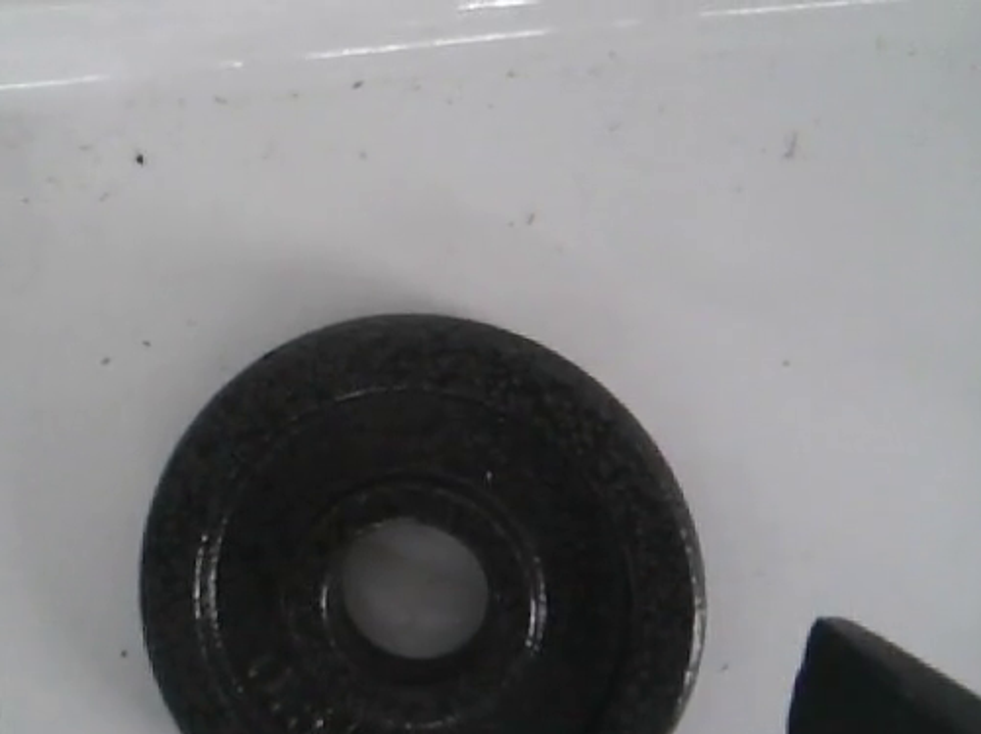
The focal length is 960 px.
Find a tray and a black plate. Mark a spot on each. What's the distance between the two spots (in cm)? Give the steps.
Tray: pixel (756, 196), depth ≈ 15.8 cm
Black plate: pixel (421, 590), depth ≈ 17.0 cm
Offset in the image plane ≈ 8.6 cm
Depth offset = 17.0 − 15.8 = 1.2 cm
Distance = √(offset in the image plane² + depth offset²) = √(8.6² + 1.2²) = 8.7 cm
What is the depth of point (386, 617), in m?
0.171
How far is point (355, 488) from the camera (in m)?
0.161
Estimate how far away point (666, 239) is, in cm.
16.1
